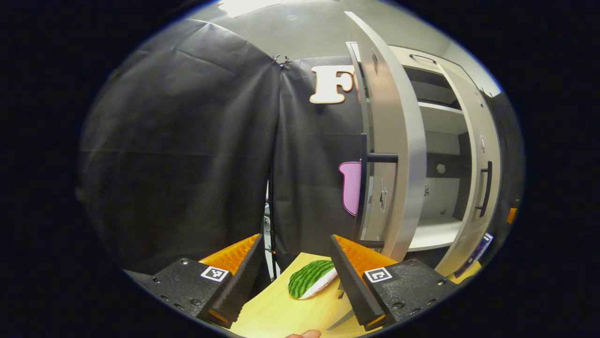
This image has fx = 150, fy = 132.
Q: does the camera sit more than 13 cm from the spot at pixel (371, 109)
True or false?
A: True.
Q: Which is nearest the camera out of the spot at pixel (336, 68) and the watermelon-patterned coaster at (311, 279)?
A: It looks like the watermelon-patterned coaster at (311, 279) is nearer.
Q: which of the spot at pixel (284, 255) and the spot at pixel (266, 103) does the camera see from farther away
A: It would be the spot at pixel (284, 255).
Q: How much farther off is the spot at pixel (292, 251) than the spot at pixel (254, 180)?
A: Around 18 cm deeper.
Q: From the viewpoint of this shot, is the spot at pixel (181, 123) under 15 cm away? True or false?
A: False.
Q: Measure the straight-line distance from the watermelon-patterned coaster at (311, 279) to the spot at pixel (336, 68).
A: About 113 cm, straight-line.
